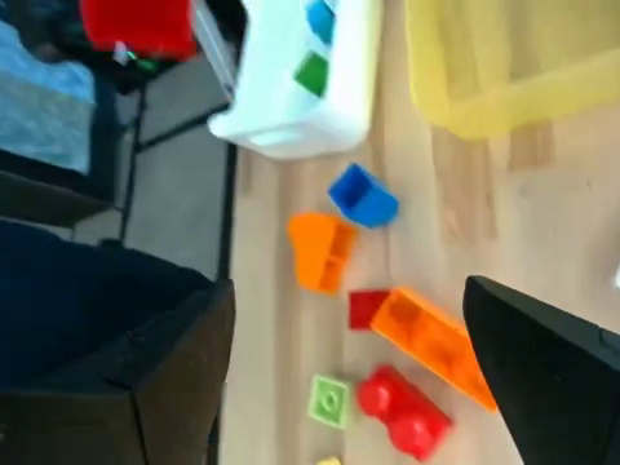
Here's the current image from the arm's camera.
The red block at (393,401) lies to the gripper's right.
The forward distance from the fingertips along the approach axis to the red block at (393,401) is 13 centimeters.
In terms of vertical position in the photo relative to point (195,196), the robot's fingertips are further down.
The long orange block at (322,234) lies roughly 25 centimeters from the fingertips.
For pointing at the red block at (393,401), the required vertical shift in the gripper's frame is down.
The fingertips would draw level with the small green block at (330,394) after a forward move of 16 centimeters.
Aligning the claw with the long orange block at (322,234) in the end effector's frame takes 1 centimeter left and 7 centimeters down.
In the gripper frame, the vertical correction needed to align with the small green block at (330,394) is 18 centimeters down.
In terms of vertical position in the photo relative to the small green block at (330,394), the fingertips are further up.
